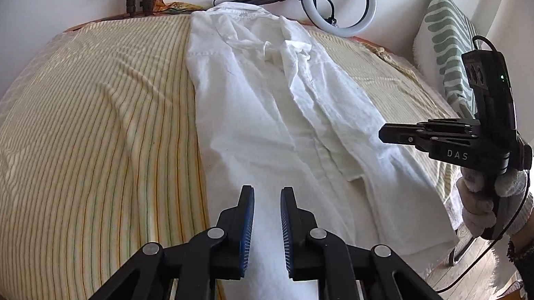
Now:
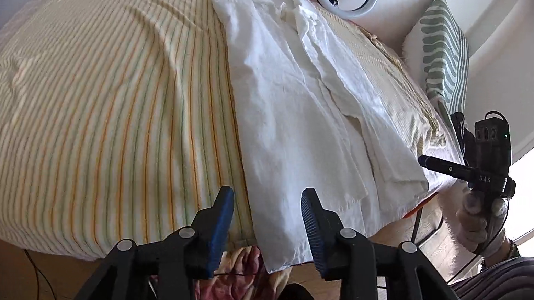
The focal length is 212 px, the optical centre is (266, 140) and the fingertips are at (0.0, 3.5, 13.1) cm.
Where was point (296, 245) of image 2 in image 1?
out of view
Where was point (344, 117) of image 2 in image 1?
[348, 183]
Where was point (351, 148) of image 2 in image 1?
[355, 230]
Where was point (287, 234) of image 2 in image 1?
out of view
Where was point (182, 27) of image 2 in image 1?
[150, 104]
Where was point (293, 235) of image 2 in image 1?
out of view
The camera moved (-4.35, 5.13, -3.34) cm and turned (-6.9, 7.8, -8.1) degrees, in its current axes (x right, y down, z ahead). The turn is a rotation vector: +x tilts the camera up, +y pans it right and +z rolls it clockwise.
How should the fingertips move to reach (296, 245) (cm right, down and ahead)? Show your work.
Same point in image 1: out of view, so can't triangulate
Estimated depth ≈ 12.7 cm
Right of the camera ≈ 2.0 cm
Down from the camera ≈ 7.0 cm
Offset = (right, down, depth) - fingertips = (2.0, 7.0, 12.7) - (0.0, 3.5, 13.1) = (2.0, 3.5, -0.4) cm
Between the fingers? no
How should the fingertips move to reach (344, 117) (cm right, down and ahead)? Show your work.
Same point in image 1: (348, 183)
Lens distortion: too large to triangulate
Estimated depth ≈ 22.2 cm
Right of the camera ≈ 8.7 cm
Down from the camera ≈ -2.5 cm
Offset = (right, down, depth) - fingertips = (8.7, -2.5, 22.2) - (0.0, 3.5, 13.1) = (8.7, -6.0, 9.1) cm
Between the fingers? no
